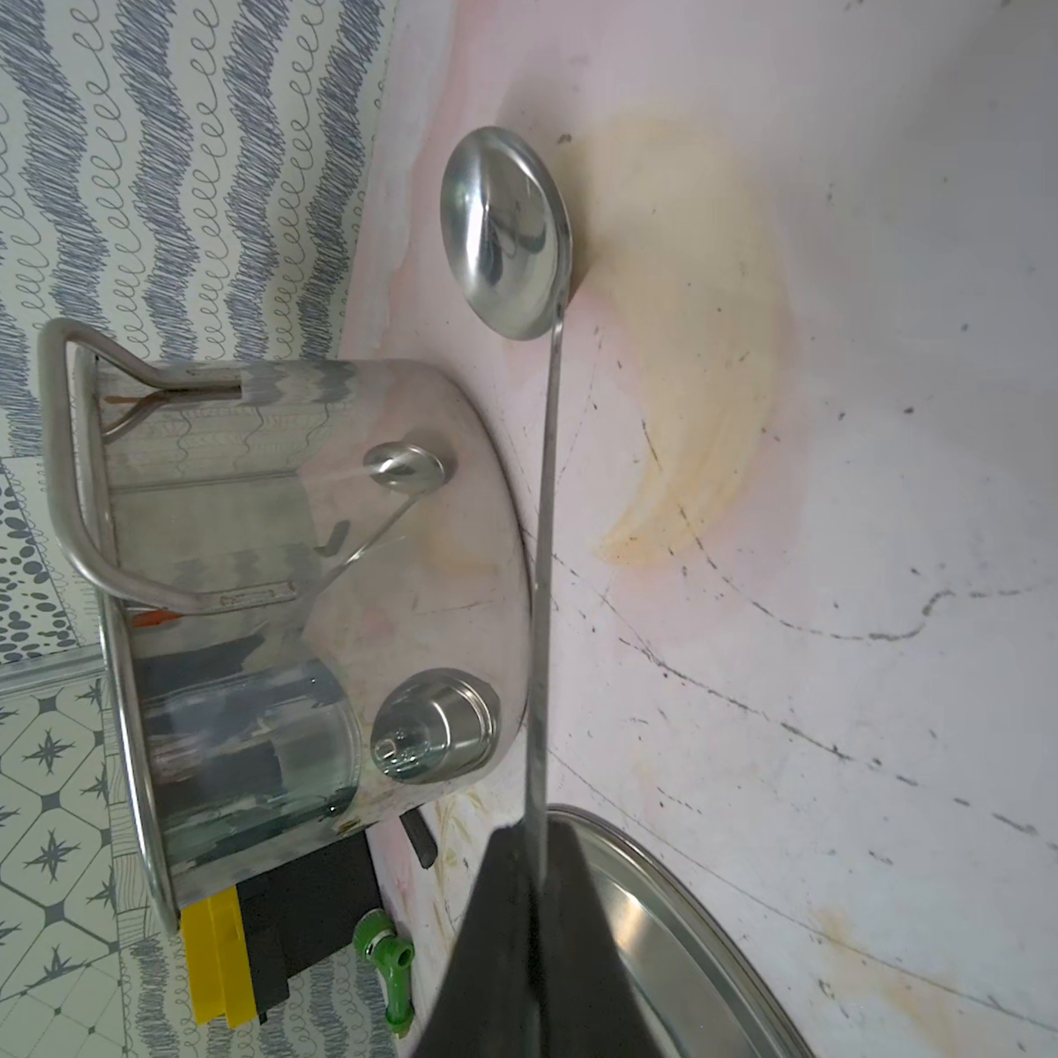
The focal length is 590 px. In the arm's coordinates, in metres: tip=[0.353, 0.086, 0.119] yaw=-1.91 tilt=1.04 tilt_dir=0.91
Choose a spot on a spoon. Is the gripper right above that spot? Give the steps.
Spoon: at (502, 207)
Going straight down, the gripper lands at: (890, 690)
Offset right in the picture ≈ -0.139 m
Offset up in the picture ≈ 0.132 m
Picture right, in the arm's axes = (cos(yaw), sin(yaw)) = (cos(-1.91), sin(-1.91)) = (-0.333, -0.943)
Picture up, in the arm's axes = (-sin(yaw), cos(yaw)) = (0.943, -0.333)
Move = offset right · picture right + offset up · picture up = -0.139 · (-0.333, -0.943) + 0.132 · (0.943, -0.333) = (0.171, 0.087) m
Goal = tip + move = (0.353, 0.086) + (0.171, 0.087) = (0.524, 0.173) m
Length of the move = √(0.171² + 0.087²) = 0.192 m
Lined up (within 0.02 m)? 0.192 ≥ 0.02, so no
